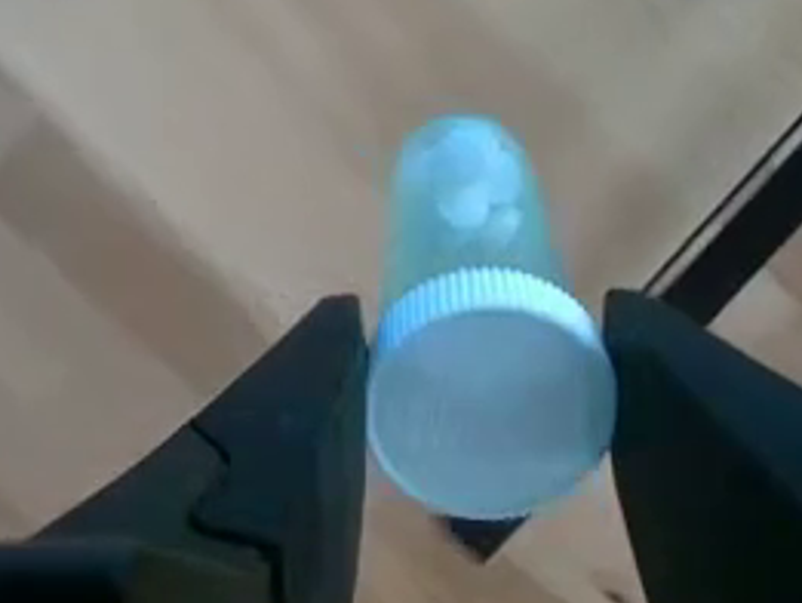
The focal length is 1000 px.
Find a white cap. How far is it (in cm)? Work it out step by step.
Location: (477, 349)
Edge pixels: (491, 269), (491, 518)
Apparent size = 518 - 269 = 249 px
Real size: about 2.5 cm
Distance = focal length * real size / apparent size = 1000 * 2.5 / 249 = 10.0 cm
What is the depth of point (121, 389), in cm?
37.3
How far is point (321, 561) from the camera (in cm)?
7.5
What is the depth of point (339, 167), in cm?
22.2
